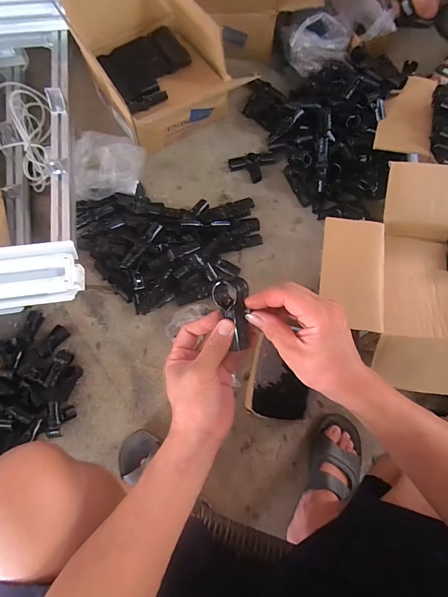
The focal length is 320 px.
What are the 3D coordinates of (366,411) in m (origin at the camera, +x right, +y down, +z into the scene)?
(0.142, 0.113, 0.323)

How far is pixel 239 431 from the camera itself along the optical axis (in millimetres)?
735

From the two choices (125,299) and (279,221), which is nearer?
(125,299)

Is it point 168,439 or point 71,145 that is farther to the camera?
point 71,145

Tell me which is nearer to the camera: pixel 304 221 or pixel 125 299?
pixel 125 299

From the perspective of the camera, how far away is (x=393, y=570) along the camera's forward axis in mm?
396

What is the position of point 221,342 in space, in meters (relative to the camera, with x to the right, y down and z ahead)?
(-0.003, 0.048, 0.352)

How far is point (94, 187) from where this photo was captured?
847mm

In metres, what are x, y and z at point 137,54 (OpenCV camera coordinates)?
(-0.254, -0.721, 0.955)

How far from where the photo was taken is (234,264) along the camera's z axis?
86.7 centimetres

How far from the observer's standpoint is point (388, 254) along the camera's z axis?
76.4 cm

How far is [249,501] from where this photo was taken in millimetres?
702

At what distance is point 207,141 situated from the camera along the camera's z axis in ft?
3.286

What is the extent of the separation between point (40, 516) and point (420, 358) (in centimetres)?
68.8

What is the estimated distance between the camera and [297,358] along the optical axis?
0.325 metres

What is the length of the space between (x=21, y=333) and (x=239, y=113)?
89.4 cm

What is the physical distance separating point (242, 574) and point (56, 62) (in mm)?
1227

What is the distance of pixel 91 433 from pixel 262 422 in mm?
384

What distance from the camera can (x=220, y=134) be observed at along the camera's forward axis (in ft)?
3.330

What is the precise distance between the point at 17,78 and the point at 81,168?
524 mm

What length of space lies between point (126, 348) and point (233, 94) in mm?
855

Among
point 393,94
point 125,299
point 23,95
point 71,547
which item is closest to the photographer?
point 71,547

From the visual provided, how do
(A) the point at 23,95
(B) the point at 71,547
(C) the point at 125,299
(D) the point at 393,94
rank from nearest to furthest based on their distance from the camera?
(B) the point at 71,547 → (C) the point at 125,299 → (D) the point at 393,94 → (A) the point at 23,95
